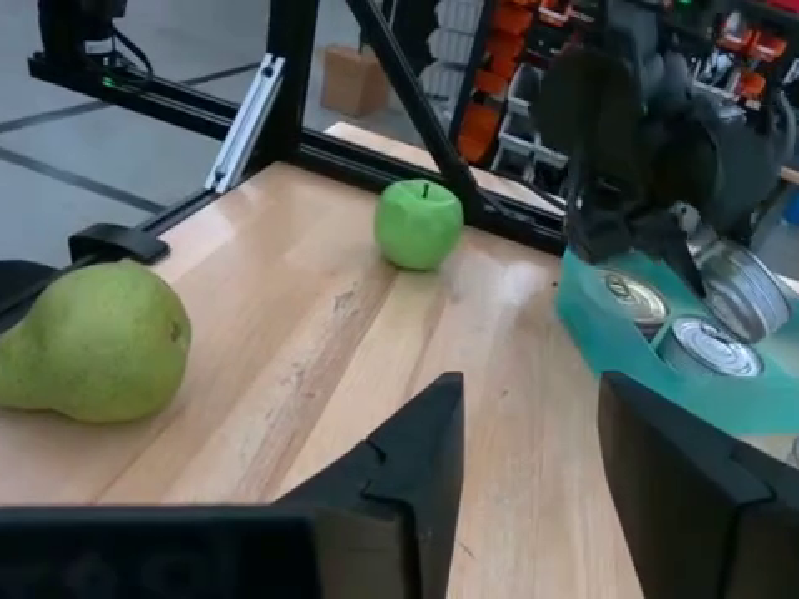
- With focus locked on the pear, does the apple sit behind the focus or in front of the focus? Format: JSON
- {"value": "behind the focus"}
- A point further along the ray from the pear past the apple lies on which side of the apple, left or right? Format: JSON
- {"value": "right"}
- If the two objects switched spots, which would shift left in the camera's view, the apple or the pear? Format: JSON
- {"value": "the apple"}
- First claim: the pear is closer to the camera than the apple. Second claim: the apple is closer to the camera than the pear. Which should be rejected, the first claim or the second claim? Format: JSON
- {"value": "the second claim"}
